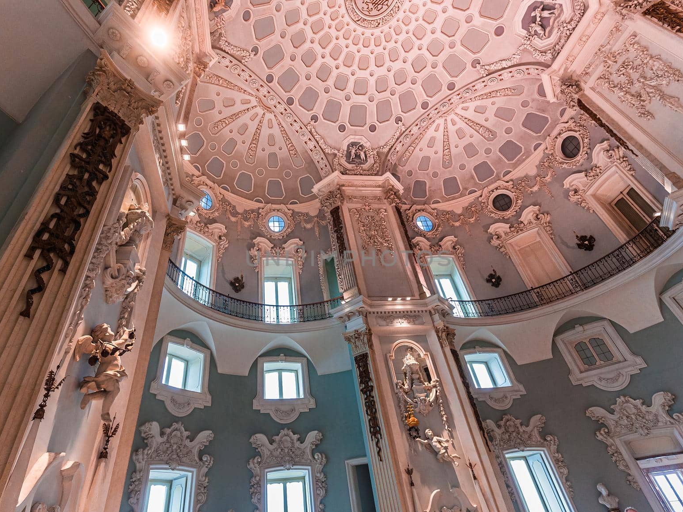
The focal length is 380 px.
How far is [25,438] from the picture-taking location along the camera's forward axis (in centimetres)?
296

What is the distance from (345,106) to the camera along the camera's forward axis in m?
15.2

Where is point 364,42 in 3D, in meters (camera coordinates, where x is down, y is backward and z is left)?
(-8.17, -14.64, -0.89)

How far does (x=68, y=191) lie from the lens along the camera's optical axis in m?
3.96

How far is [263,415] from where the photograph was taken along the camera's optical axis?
36.1ft

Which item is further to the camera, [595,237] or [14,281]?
[595,237]

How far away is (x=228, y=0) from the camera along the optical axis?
1165 cm

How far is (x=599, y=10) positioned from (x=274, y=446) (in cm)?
1484

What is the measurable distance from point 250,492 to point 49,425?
755cm

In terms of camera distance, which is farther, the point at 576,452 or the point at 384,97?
the point at 384,97

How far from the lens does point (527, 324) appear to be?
1327 cm

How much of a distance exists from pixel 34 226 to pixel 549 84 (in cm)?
1420

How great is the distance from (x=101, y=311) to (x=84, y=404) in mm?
1104

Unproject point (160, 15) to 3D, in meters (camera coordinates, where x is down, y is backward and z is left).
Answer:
(-4.04, -6.46, 3.04)

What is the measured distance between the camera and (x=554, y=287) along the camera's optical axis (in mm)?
13576

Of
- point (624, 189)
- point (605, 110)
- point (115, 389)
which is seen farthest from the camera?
point (624, 189)

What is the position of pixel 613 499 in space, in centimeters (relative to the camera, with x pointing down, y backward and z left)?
(646, -1004, -722)

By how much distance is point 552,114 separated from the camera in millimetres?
14788

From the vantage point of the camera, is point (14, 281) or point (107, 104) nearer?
point (14, 281)

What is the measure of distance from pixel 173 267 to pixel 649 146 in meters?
12.8

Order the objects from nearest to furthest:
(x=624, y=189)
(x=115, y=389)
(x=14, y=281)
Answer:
(x=14, y=281) < (x=115, y=389) < (x=624, y=189)

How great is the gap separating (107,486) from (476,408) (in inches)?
343

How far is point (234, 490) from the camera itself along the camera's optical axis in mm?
9536
